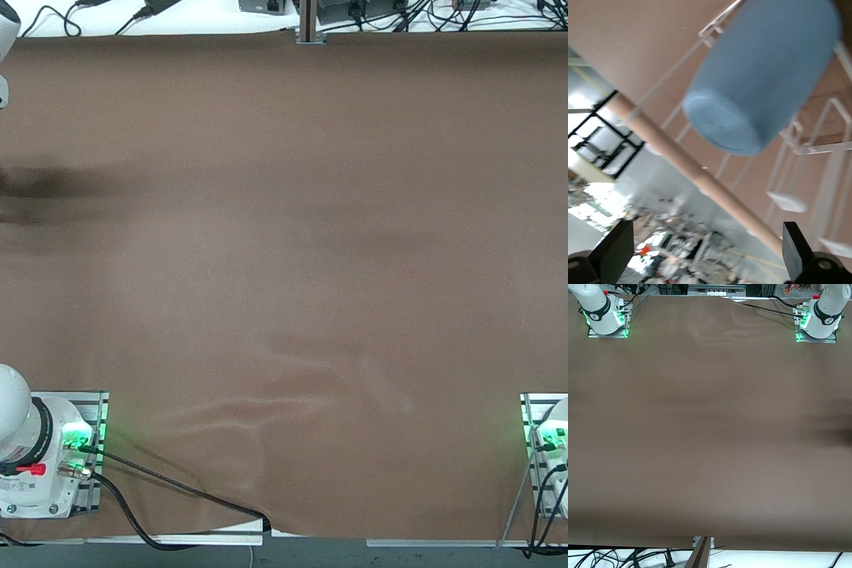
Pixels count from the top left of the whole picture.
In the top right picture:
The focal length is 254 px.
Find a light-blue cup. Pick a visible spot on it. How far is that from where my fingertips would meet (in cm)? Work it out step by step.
Where the fingertips would meet: pixel (709, 225), depth: about 16.4 cm
Light-blue cup: pixel (766, 64), depth: about 15.6 cm
Ahead = object depth - fingertip depth = 15.6 - 16.4 = -0.8 cm
Right of the fingertips: about 3.5 cm
Down from the fingertips: about -10.2 cm
Straight-line distance = sqrt(ahead^2 + right^2 + down^2) = sqrt((-0.8)^2 + 3.5^2 + (-10.2)^2) = 10.8 cm
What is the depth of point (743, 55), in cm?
15.8
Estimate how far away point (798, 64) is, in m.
0.166
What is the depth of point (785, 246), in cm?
14.1
